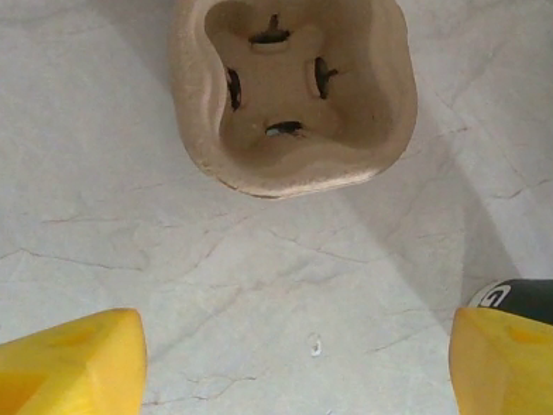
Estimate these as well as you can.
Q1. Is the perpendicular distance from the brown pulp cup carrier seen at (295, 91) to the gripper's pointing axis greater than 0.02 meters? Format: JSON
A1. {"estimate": true}

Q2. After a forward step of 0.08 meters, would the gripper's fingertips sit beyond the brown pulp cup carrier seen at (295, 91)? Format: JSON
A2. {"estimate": false}

